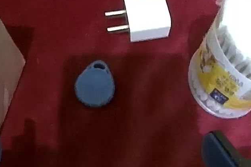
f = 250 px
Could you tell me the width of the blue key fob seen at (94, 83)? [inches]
Looks like 1.1 in.
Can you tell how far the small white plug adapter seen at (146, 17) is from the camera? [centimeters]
I'd estimate 16.5 cm.
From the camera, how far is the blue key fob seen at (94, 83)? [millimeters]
Close to 168 mm.
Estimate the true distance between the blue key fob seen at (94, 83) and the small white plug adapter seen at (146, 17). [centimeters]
approx 5.7 cm
